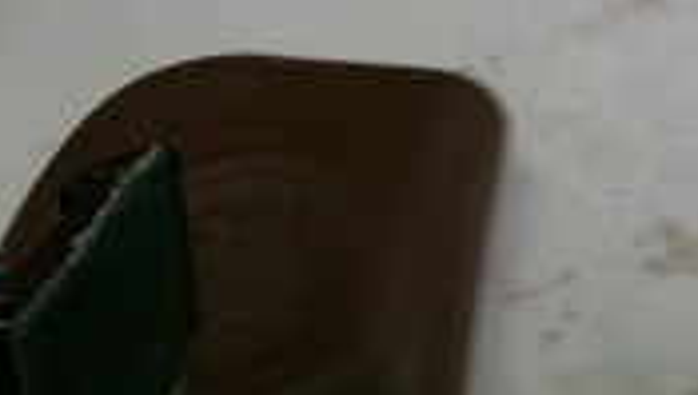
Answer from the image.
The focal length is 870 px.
Which is the closer of the two, the point at <49, 281> or the pouch at <281, 369>?
the point at <49, 281>
Find the depth of the point at <329, 377>.
137 mm
More than 60 mm between the camera and the point at <600, 353>? (Y/N)
Y
Is the point at <109, 349> out past 200 mm from the camera? (Y/N)
N
Need the farther of the point at <512, 77> and the point at <584, 385> from the camera.
the point at <512, 77>
For this image, determine the depth of the point at <368, 341>.
139 mm
